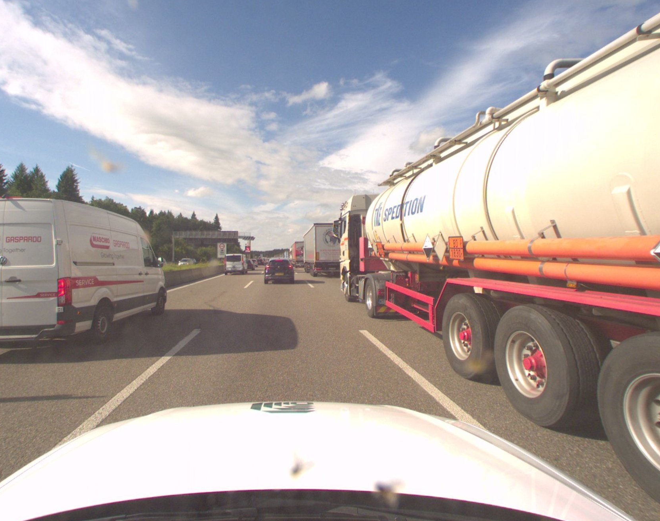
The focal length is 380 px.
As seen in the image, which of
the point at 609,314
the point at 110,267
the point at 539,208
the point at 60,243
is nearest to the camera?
the point at 609,314

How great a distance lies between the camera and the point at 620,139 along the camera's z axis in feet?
9.98

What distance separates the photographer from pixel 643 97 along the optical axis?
2.94 m

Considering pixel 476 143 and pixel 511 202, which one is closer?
pixel 511 202

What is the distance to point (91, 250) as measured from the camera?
247 inches

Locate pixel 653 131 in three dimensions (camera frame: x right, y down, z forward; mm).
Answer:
(2044, -820, 2784)

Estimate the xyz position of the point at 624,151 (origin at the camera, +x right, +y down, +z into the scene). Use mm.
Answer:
(2005, -747, 2968)

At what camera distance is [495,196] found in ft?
15.0

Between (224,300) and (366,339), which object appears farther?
(224,300)

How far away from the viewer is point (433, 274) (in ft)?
26.8

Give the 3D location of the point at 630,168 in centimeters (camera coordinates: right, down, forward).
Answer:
(202, -63, 294)

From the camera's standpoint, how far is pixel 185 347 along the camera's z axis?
6379 millimetres

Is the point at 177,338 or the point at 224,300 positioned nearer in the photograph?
the point at 177,338

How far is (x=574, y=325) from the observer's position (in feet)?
11.6

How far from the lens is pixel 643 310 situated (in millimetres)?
2655

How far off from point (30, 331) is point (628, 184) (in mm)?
6707

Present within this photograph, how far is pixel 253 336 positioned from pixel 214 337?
754mm

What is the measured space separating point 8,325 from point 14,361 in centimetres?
76

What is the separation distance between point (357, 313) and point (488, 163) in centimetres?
617

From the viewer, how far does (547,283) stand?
4.33 meters

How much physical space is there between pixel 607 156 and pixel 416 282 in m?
5.82

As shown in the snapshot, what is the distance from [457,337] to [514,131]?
2568 millimetres

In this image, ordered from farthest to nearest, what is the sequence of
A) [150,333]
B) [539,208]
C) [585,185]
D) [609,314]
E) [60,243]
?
[150,333]
[60,243]
[539,208]
[585,185]
[609,314]
